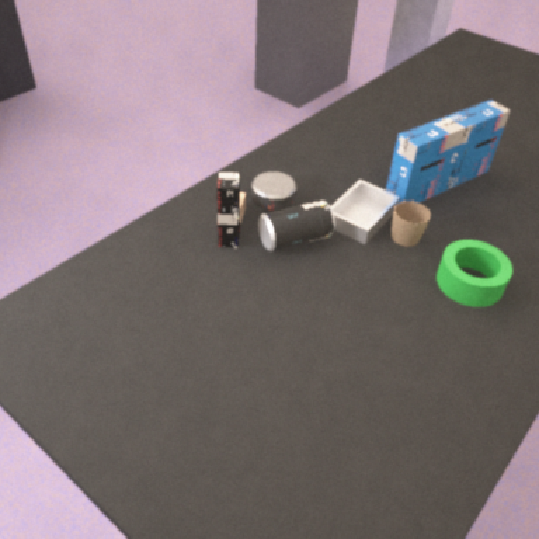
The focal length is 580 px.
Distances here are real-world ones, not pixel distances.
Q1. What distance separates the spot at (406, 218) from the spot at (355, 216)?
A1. 9.3 cm

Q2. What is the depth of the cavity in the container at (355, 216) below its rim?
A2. 2.6 cm

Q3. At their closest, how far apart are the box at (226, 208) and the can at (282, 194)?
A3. 7.9 cm

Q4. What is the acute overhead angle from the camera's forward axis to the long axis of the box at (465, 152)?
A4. 53 deg

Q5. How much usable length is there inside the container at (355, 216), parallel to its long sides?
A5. 11.3 cm

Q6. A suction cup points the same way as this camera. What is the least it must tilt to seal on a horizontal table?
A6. 46 deg

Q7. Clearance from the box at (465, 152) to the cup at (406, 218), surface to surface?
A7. 4.6 cm

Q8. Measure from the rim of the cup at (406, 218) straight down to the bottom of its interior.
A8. 5.6 cm

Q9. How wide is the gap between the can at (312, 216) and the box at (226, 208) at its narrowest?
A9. 3.3 cm

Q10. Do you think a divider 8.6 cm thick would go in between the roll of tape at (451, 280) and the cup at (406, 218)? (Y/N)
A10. N

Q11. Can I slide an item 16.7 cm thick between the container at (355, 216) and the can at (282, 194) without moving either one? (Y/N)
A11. N

